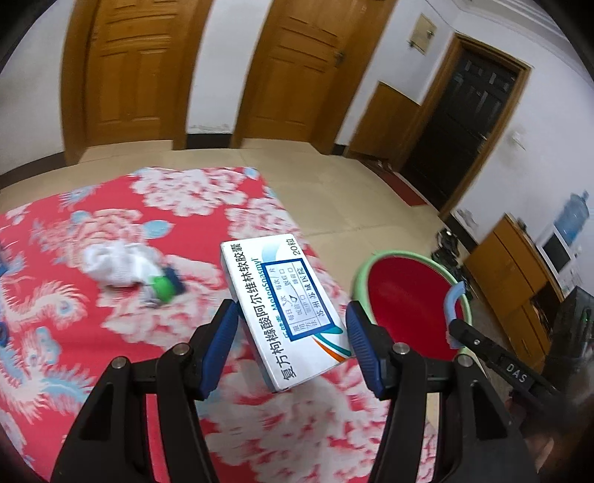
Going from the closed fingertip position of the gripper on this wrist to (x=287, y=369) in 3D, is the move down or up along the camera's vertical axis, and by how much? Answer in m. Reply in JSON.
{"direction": "down", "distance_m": 0.023}

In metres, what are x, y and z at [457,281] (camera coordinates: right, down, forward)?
(1.122, 0.244, 1.255)

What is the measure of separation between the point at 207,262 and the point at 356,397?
209 millimetres

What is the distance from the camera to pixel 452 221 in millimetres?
1916

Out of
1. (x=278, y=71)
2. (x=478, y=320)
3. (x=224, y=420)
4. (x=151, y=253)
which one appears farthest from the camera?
(x=278, y=71)

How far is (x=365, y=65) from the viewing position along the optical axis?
1413 millimetres

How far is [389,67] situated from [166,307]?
2.361 meters

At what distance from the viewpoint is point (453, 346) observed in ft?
0.568

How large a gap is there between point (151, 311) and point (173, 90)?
171.8cm

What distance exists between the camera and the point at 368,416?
0.538ft

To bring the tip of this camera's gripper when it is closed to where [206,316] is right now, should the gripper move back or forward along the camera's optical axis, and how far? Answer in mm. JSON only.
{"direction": "forward", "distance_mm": 57}

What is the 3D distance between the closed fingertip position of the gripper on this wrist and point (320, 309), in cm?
1.8

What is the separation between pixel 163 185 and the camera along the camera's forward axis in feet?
0.979

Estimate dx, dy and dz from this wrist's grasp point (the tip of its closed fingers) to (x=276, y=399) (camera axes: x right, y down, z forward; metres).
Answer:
(-0.015, 0.095, 0.031)

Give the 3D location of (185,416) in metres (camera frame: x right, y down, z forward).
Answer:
(-0.029, 0.045, 0.043)

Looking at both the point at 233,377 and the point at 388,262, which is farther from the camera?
the point at 388,262

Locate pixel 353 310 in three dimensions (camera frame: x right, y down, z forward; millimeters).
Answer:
(30, 32, 108)

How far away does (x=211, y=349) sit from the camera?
7.5 centimetres

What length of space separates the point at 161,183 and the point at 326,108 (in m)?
2.046

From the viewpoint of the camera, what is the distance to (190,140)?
1.412 m

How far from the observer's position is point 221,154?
59.69 inches

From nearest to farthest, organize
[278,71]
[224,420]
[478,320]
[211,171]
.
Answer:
[224,420] → [211,171] → [478,320] → [278,71]

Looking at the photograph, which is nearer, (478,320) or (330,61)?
(478,320)

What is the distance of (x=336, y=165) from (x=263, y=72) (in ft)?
3.468

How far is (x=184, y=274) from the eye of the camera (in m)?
0.217

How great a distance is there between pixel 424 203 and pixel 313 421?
8.154ft
